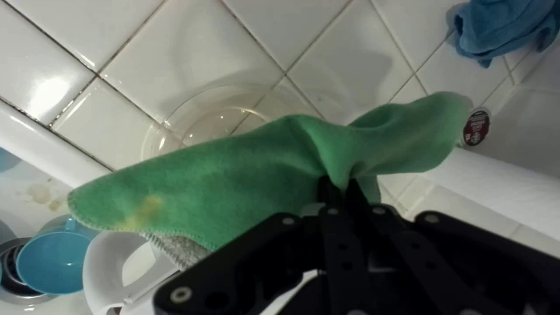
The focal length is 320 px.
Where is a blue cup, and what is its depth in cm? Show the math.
Pixel: (49, 263)
Endpoints: (44, 292), (66, 215)
Size in the image = sqrt((66 - 44)**2 + (292 - 215)**2) = 80 px
Physical size ~ 10.6 cm
Depth = focal length * physical size / size in the image = 320 * 10.6 / 80 = 42.4 cm
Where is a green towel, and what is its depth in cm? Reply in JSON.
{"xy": [197, 194], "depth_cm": 15.7}
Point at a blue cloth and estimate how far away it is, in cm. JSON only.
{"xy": [498, 24], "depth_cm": 35.0}
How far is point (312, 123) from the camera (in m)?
0.157
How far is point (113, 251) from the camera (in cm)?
21.9
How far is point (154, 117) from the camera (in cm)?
27.4
